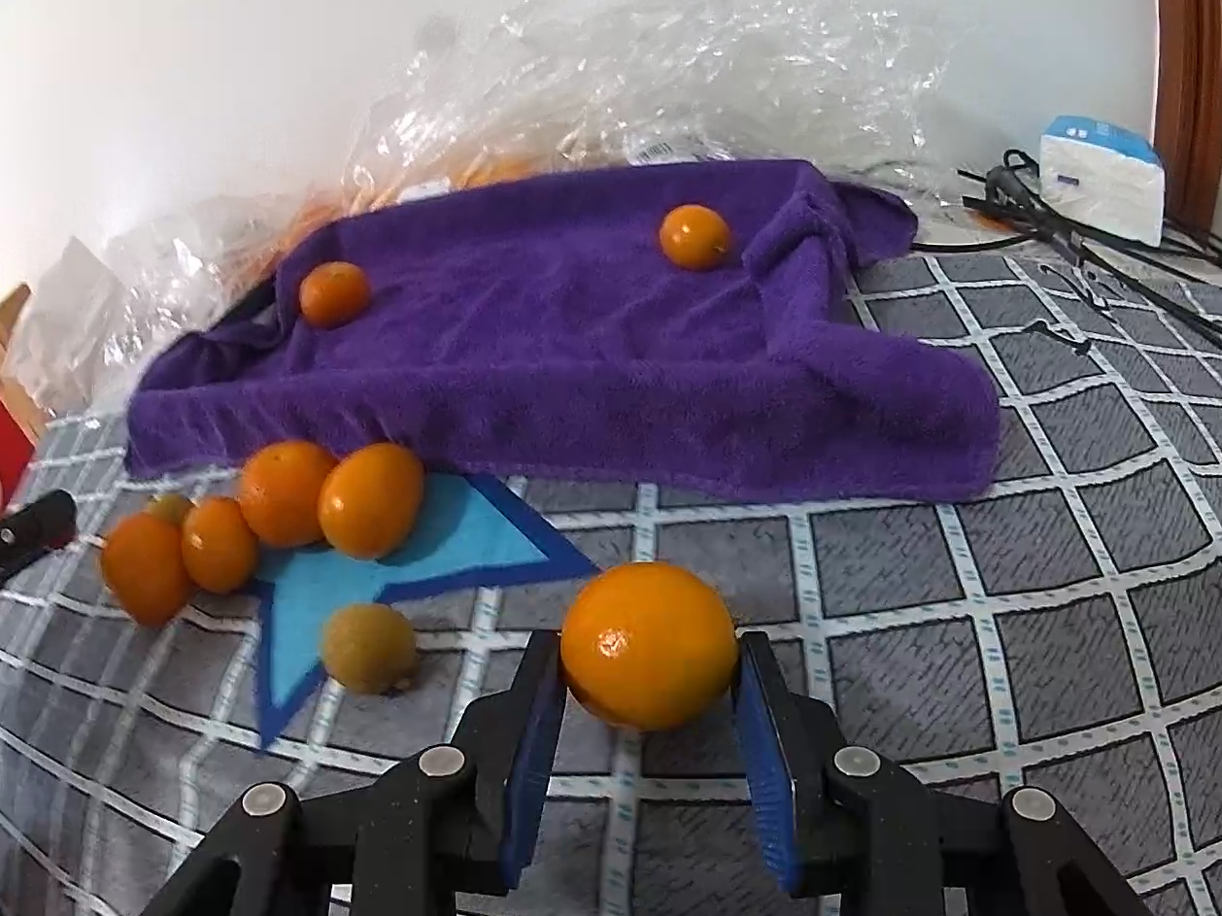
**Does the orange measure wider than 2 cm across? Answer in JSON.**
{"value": true}

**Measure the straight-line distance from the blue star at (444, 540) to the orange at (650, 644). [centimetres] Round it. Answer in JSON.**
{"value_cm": 10}

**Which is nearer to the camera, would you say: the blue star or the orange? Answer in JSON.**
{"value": "orange"}

